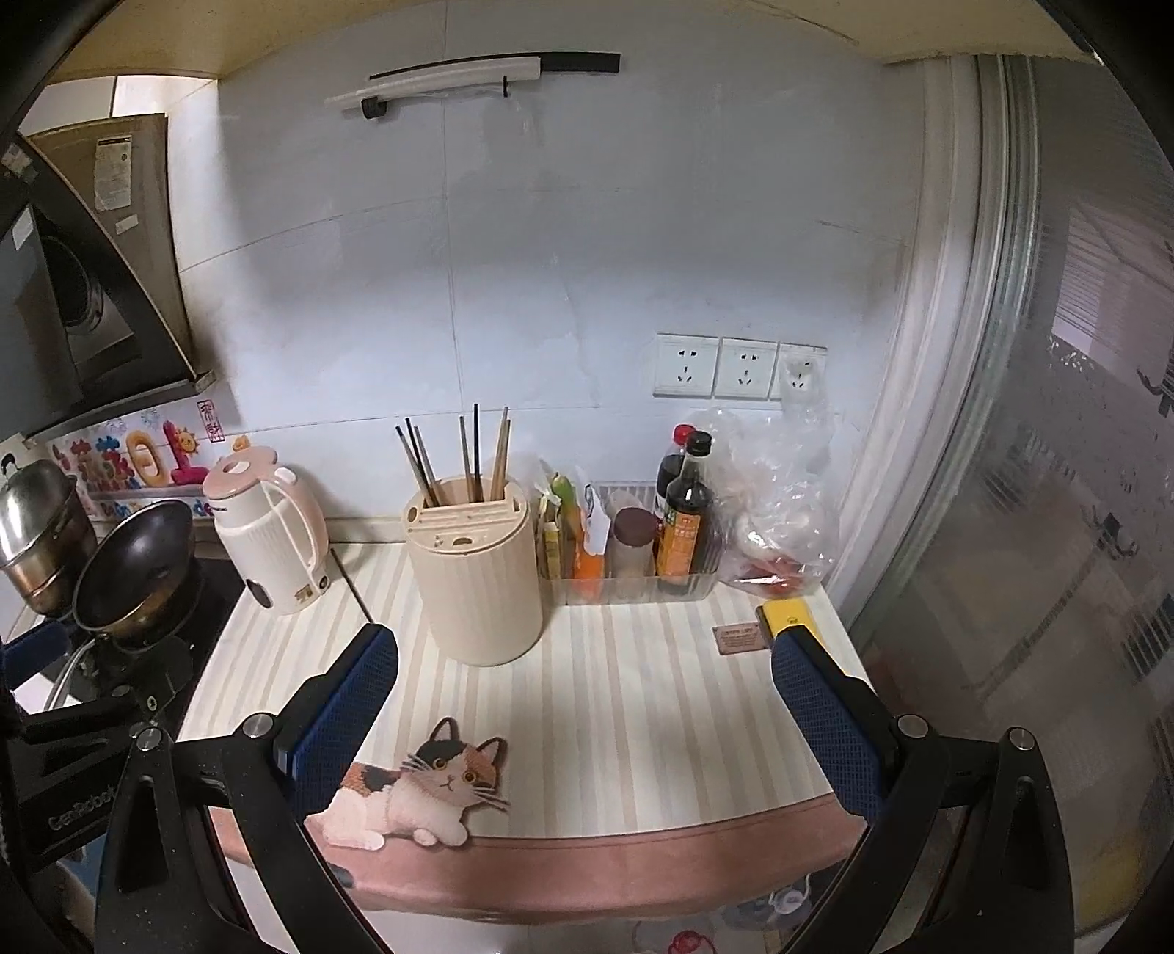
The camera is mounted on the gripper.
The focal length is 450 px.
Give your best guess for how wide the beige utensil holder at (475, 564) is. Use centimeters.

Roughly 13.1 centimetres.

Which one is farther, camera-wise: the beige utensil holder at (475, 564) or the pink-and-white kettle at (271, 525)?

Probably the pink-and-white kettle.

The beige utensil holder at (475, 564) length? Use centimeters.

22.8 centimetres, roughly.

